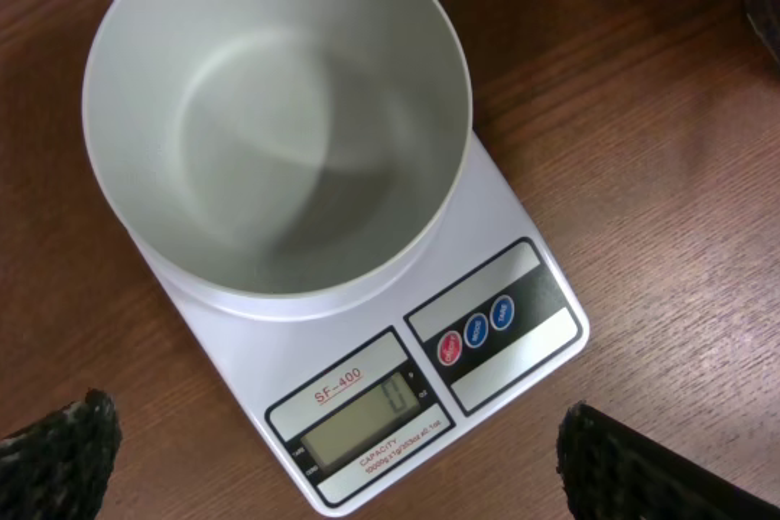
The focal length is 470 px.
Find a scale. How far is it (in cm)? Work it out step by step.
Position in the image: (367, 383)
Edges: (235, 395), (522, 208)
Size in the image = √((522 - 235)² + (395 - 208)²) = 343 px
Actual size ≈ 15.1 cm
Distance = focal length · actual size / size in the image = 470 · 15.1 / 343 = 20.7 cm
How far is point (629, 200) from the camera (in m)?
0.238
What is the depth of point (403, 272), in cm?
20.1
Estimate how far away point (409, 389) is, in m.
0.209
